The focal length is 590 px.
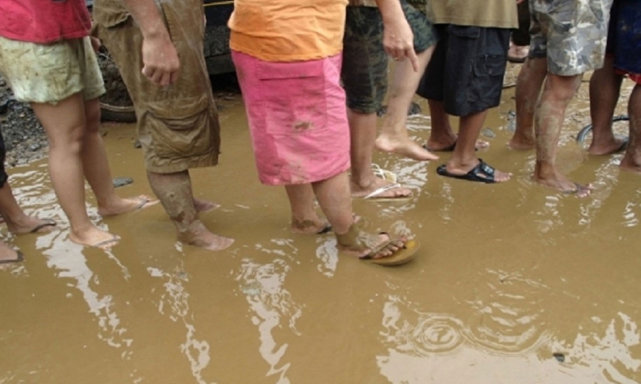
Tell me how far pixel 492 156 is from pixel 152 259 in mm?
2193

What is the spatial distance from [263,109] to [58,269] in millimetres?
1217

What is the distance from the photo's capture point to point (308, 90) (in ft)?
7.43

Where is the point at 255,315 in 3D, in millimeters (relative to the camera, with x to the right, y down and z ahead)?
(-251, 477, 2260)

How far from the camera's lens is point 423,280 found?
2.43 metres

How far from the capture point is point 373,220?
9.77ft

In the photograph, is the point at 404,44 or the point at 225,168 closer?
the point at 404,44

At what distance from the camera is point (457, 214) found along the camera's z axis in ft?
9.80

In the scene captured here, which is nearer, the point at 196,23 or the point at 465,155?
the point at 196,23

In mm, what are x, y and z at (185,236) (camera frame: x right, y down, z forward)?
(-630, 206, 2744)

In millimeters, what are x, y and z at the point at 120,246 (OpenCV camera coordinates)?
(-963, 264, 2822)

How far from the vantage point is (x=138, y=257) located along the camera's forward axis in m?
2.73

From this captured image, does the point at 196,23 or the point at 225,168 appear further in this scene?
the point at 225,168

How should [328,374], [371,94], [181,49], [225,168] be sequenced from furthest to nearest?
1. [225,168]
2. [371,94]
3. [181,49]
4. [328,374]

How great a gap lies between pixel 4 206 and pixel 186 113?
116 cm

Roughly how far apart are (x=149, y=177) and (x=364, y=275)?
1.06 meters

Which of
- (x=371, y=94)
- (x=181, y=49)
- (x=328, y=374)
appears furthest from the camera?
(x=371, y=94)

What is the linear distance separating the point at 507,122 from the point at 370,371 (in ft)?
9.30

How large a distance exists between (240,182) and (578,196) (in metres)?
1.88

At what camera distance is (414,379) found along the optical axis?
1.92 metres

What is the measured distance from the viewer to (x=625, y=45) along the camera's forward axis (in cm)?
334

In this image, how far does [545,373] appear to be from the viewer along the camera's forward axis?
1.92 m

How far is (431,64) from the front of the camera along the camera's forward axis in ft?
11.7
